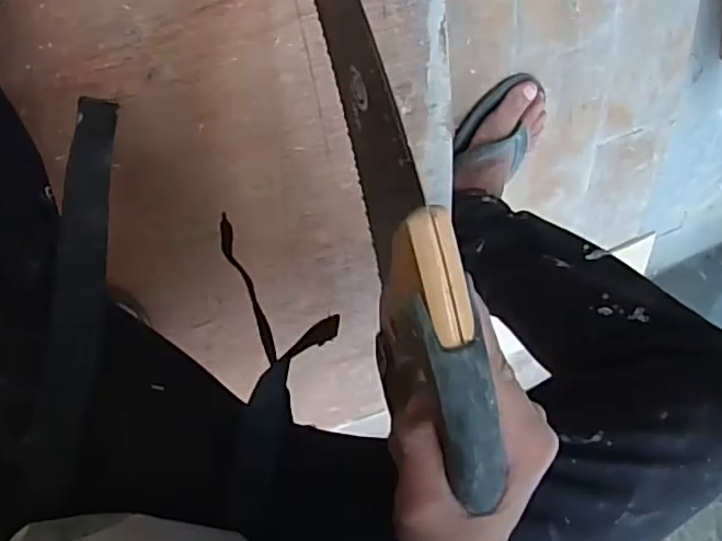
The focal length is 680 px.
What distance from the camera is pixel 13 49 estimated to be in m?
0.363

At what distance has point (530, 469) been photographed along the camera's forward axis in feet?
0.985

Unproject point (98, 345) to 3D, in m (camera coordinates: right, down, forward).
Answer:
(-0.123, 0.037, 0.302)

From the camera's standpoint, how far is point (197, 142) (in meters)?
0.474

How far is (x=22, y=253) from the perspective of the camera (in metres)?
0.294

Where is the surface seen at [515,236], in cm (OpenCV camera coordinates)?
(15.6, -3.0, 66.5)

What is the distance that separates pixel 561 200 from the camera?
95.6 centimetres

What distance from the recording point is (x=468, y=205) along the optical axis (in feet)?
2.368

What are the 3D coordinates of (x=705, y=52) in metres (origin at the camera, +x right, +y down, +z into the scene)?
(0.643, -0.349, 1.049)

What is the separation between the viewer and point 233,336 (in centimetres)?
68.2

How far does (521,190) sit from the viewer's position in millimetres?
897

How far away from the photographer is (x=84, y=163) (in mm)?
344
